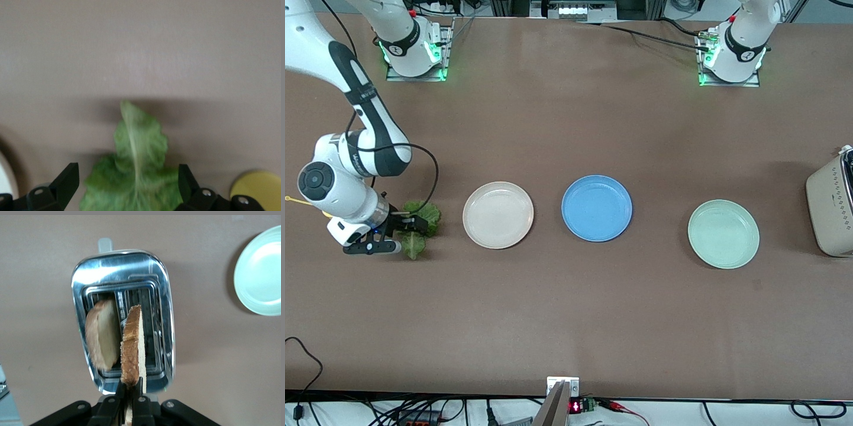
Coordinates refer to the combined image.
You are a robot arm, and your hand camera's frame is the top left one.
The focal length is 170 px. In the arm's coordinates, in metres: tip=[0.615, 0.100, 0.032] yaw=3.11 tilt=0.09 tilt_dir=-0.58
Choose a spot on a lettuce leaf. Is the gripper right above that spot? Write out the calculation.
Lettuce leaf: pixel (138, 162)
Spot straight below the gripper: (133, 159)
Error right in the picture ≈ 0.006 m
Error up in the picture ≈ -0.003 m
Picture right, in the arm's axes = (cos(yaw), sin(yaw)) = (cos(3.11), sin(3.11)) = (-1.000, 0.032)
Picture up, in the arm's axes = (-sin(yaw), cos(yaw)) = (-0.032, -1.000)
Move = error right · picture right + error up · picture up = 0.006 · (-1.000, 0.032) + (-0.003) · (-0.032, -1.000) = (-0.006, 0.003) m
New position = tip + move = (0.615, 0.100) + (-0.006, 0.003) = (0.609, 0.103) m
Distance to move = √((-0.006)² + 0.003²) = 0.007 m
Lined up (within 0.02 m)? 0.007 < 0.02, so yes
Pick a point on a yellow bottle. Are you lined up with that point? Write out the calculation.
Yellow bottle: pixel (257, 187)
Spot straight below the gripper: (133, 159)
Error right in the picture ≈ 0.137 m
Error up in the picture ≈ -0.033 m
Picture right, in the arm's axes = (cos(yaw), sin(yaw)) = (cos(3.11), sin(3.11)) = (-1.000, 0.032)
Picture up, in the arm's axes = (-sin(yaw), cos(yaw)) = (-0.032, -1.000)
Move = error right · picture right + error up · picture up = 0.137 · (-1.000, 0.032) + (-0.033) · (-0.032, -1.000) = (-0.136, 0.037) m
New position = tip + move = (0.615, 0.100) + (-0.136, 0.037) = (0.479, 0.137) m
Distance to move = √((-0.136)² + 0.037²) = 0.141 m
Lined up (within 0.02 m)? 0.141 ≥ 0.02, so no
